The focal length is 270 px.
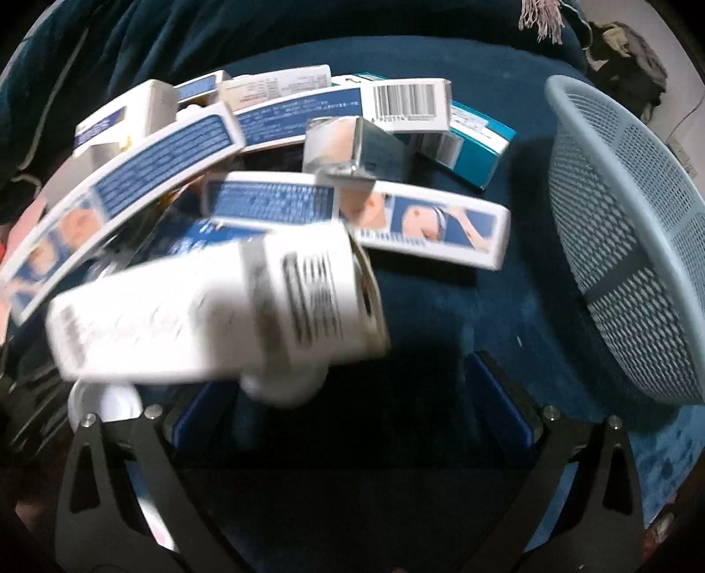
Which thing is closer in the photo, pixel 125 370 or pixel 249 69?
pixel 125 370

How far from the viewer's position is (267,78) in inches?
4.33

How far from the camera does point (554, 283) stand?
0.372ft

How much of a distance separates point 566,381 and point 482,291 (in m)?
0.07

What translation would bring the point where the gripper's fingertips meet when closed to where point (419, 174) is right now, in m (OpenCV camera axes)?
(0.041, -0.100, 0.017)

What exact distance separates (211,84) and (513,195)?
0.26m

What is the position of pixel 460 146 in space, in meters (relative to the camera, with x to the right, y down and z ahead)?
(0.060, -0.073, 0.123)

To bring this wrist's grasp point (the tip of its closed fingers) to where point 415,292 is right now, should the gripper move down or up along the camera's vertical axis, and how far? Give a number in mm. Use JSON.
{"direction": "up", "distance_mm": 32}

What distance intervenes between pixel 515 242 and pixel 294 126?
126 mm

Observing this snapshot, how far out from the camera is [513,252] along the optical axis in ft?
0.40

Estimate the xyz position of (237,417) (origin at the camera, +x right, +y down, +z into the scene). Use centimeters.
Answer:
(-4.7, 5.8, 9.8)

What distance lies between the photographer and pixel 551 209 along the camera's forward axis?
0.444ft

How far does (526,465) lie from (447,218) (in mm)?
86

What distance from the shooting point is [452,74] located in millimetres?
224

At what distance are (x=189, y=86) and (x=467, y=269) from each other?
27.8cm

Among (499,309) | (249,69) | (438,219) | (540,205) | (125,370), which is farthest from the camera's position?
(249,69)

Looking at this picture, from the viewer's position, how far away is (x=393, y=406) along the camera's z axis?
0.10 meters

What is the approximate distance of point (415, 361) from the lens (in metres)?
0.10

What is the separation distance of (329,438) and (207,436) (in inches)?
1.85

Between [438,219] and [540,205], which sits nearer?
[438,219]

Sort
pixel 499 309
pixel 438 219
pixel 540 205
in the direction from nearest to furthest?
pixel 438 219 < pixel 499 309 < pixel 540 205

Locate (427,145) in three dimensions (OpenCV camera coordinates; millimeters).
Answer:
(45, -77, 134)

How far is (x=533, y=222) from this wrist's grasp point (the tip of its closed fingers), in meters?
0.13

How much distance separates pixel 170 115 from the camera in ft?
0.43

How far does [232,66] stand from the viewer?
0.27 metres

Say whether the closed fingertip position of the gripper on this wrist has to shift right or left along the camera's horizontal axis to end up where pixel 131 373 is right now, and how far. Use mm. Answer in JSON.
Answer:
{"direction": "left", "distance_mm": 68}
